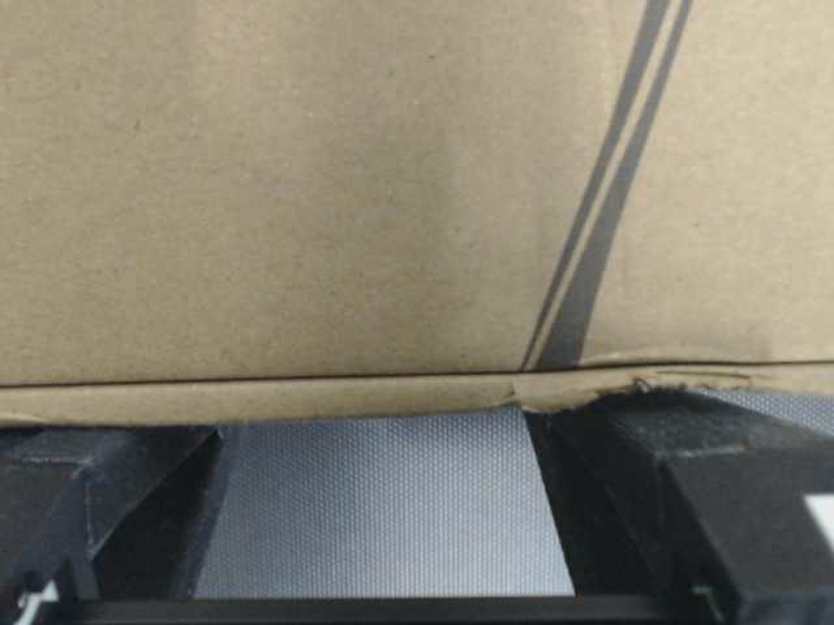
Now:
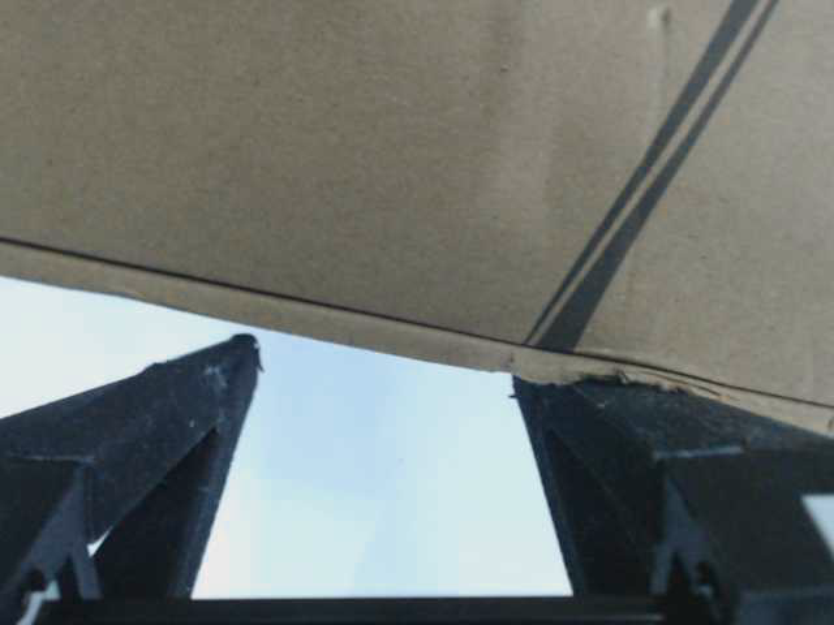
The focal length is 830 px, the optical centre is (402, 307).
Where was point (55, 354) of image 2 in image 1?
out of view
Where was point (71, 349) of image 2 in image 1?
out of view
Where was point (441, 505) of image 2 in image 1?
out of view
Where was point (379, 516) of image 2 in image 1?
out of view
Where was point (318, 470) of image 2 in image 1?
out of view
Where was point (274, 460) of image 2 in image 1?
out of view
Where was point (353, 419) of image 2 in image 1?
out of view
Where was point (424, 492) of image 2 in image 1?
out of view
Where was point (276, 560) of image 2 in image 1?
out of view
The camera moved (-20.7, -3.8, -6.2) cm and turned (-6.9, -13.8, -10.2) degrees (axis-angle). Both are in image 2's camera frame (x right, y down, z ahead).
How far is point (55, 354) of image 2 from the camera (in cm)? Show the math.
Match in image 1: out of view, so can't triangulate
Depth: about 28.4 cm
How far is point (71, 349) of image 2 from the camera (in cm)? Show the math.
Match in image 1: out of view, so can't triangulate
Depth: about 28.2 cm
